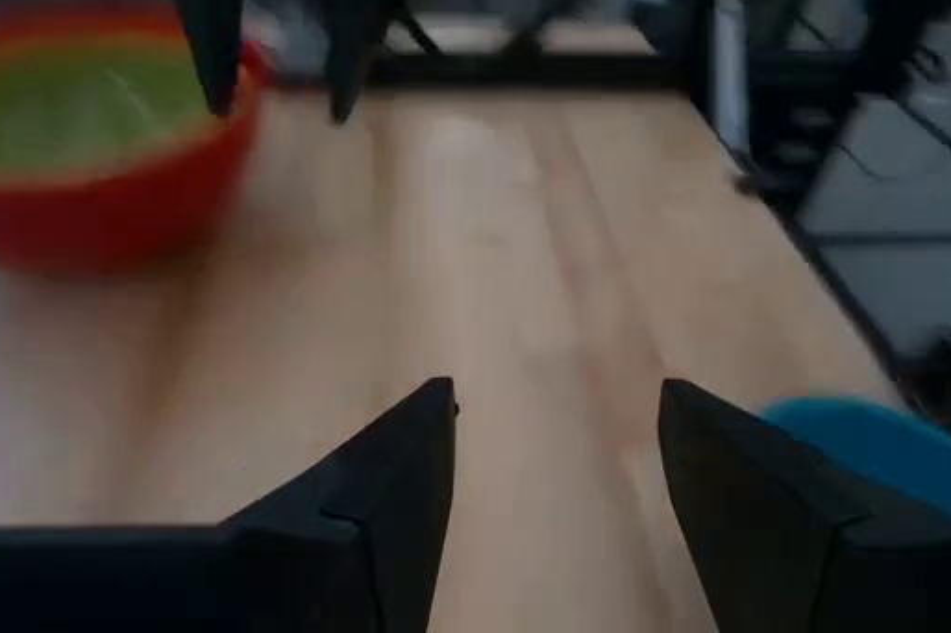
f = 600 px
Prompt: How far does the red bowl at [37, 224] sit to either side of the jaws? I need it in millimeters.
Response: 271 to the left

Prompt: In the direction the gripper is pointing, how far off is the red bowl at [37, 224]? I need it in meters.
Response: 0.22

